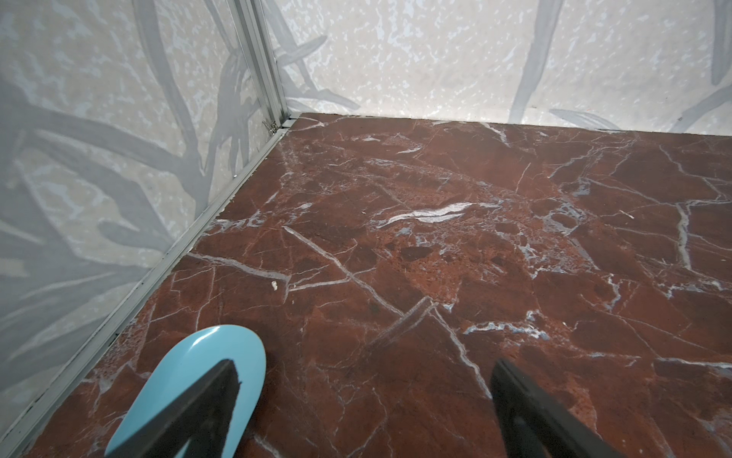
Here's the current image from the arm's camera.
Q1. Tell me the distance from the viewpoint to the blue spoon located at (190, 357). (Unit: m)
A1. 0.159 metres.

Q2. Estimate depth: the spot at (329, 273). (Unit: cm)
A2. 21.7 centimetres.

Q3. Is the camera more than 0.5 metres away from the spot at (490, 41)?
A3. No.

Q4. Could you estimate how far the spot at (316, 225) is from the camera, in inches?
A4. 10.0 inches.

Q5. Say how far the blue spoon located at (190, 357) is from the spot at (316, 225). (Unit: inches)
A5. 5.4 inches.

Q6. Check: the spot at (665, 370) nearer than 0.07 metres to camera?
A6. No.

